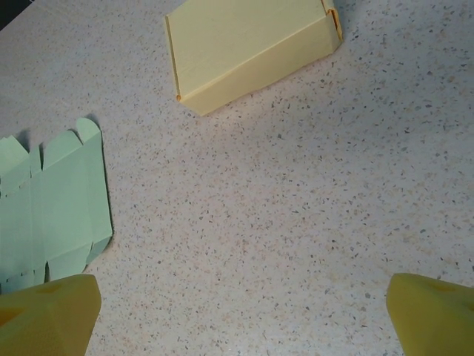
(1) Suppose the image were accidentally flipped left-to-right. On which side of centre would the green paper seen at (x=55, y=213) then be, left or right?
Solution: right
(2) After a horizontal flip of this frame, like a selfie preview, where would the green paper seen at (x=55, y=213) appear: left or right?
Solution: right
